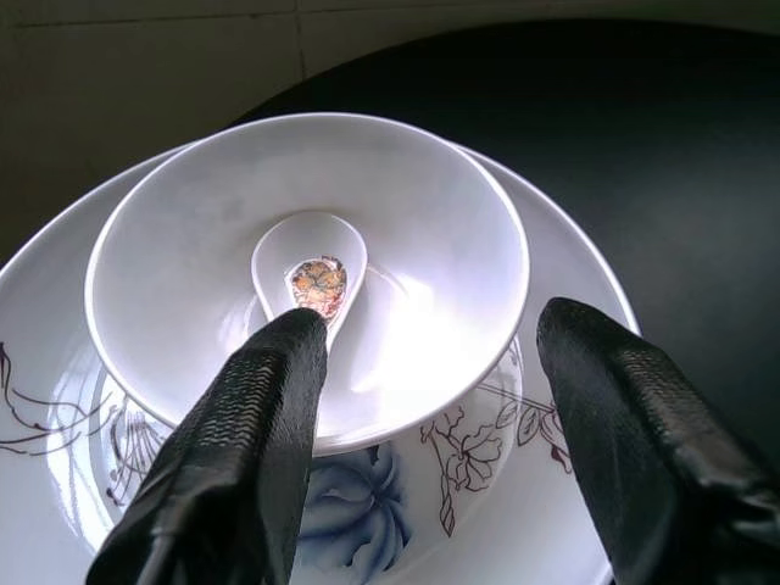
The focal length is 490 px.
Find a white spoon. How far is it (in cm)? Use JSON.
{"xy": [306, 273], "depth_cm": 17.4}
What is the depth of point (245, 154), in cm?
16.1
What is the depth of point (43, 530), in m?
0.136
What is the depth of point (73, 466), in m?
0.149
